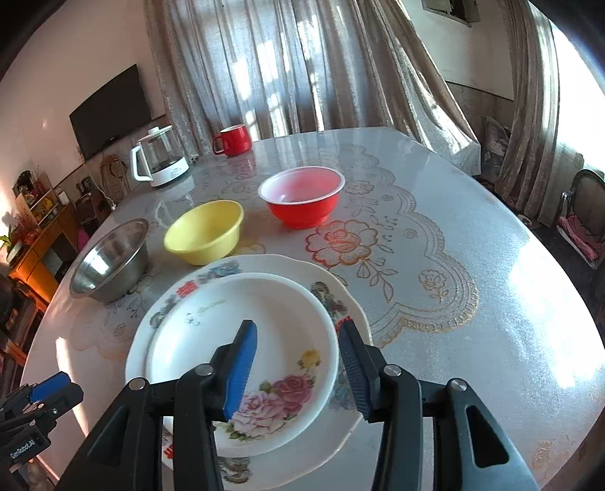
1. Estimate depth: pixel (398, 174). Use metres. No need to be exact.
Around 0.40 m
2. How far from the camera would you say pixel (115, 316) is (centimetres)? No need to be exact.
Around 25 cm
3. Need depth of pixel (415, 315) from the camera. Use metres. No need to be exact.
Around 0.19 m
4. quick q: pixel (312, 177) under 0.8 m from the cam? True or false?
True
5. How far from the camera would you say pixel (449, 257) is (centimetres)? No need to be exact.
Around 24 cm
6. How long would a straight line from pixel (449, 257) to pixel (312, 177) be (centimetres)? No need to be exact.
Around 22 cm
